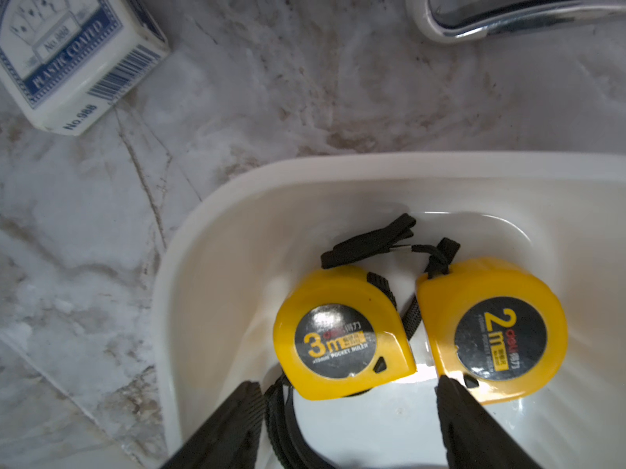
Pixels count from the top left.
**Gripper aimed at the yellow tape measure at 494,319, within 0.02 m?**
no

